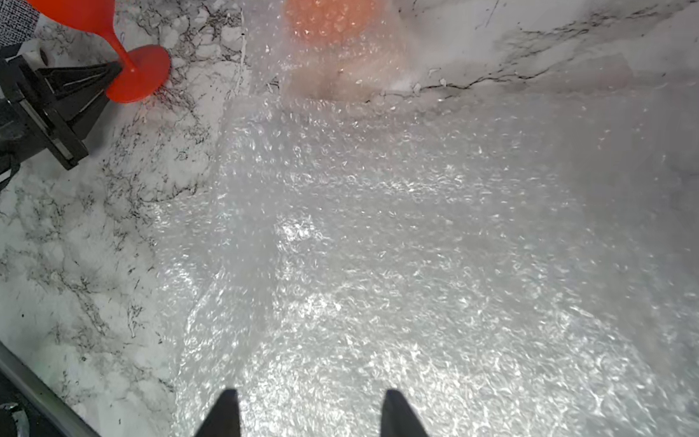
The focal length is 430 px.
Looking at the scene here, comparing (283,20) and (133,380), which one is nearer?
(283,20)

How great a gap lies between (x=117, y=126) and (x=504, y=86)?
0.406m

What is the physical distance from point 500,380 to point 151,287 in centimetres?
31.1

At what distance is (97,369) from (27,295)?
0.511 feet

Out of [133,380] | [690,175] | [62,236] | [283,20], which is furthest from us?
[62,236]

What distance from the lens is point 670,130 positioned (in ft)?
0.840

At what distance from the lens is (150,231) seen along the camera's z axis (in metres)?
0.414

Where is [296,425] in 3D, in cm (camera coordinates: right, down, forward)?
(-3.8, 12.9, 30.1)

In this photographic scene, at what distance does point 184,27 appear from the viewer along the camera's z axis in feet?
1.442

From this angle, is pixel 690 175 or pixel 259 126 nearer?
pixel 690 175

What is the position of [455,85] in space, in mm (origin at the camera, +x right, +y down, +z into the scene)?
(75, -91, 310)

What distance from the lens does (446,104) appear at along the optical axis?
0.312m

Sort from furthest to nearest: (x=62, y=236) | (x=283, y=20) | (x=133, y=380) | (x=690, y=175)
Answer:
(x=62, y=236), (x=133, y=380), (x=283, y=20), (x=690, y=175)

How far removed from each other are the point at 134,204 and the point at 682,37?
1.509 feet

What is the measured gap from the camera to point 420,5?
329 mm

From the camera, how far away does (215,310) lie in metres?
0.302

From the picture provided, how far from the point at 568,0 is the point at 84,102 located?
431 millimetres

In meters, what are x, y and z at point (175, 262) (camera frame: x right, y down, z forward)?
(-0.164, 0.037, 0.391)

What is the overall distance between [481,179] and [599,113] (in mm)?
75

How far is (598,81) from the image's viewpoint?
0.271 metres

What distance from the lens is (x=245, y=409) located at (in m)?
0.309

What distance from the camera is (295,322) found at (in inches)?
12.13
